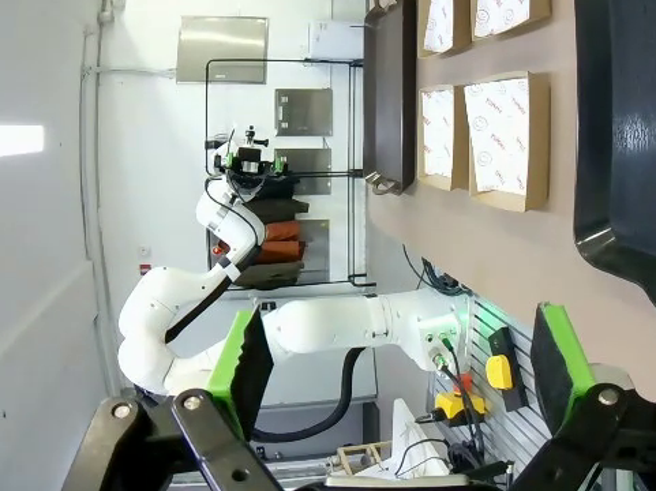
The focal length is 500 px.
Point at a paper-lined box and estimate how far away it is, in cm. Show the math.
Pixel: (506, 107)
Edges: (506, 74), (510, 209)
Size in pixels = sqrt((510 - 506)**2 + (209 - 74)**2) = 135 px
Physical size ~ 14.6 cm
Distance from the camera = focal length * physical size / size in pixels = 500 * 14.6 / 135 = 54.1 cm
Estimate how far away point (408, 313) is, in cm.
102.0
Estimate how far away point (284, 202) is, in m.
4.085
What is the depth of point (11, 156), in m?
2.203
